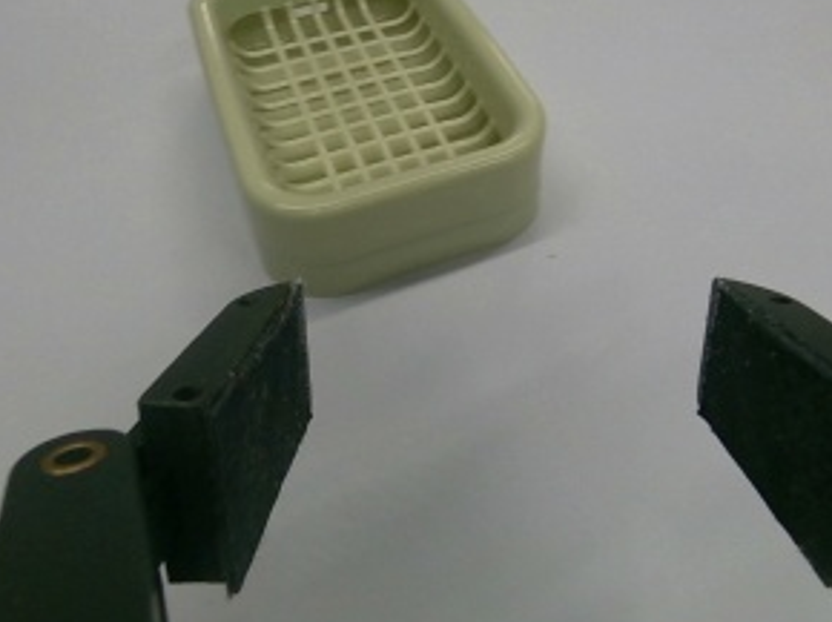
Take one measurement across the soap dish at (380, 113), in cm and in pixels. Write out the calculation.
Physical size ≈ 8.1 cm
Edge pixels: (231, 150), (508, 64)
Size in the image = sqrt((508 - 231)^2 + (150 - 64)^2) = 290 px
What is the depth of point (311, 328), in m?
0.168
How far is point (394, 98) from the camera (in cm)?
19.7
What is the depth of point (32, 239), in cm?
18.6
